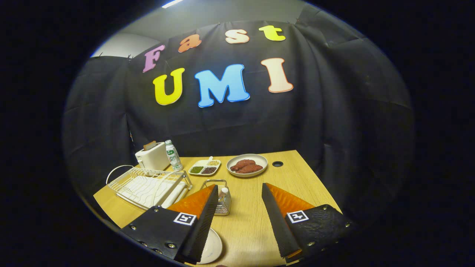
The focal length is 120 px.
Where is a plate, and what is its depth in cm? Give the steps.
Position in the image: (261, 160)
Edge pixels: (226, 165), (267, 165)
Apparent size = 267 − 226 = 41 px
Real size ≈ 20.1 cm
Distance from the camera = focal length × real size / apparent size = 120 × 20.1 / 41 = 58.8 cm
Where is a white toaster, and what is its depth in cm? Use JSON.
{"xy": [152, 158], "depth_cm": 52.0}
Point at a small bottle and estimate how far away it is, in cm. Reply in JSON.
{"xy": [173, 158], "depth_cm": 57.1}
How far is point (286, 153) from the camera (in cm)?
68.7
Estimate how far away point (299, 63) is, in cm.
60.7
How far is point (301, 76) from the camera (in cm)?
63.3
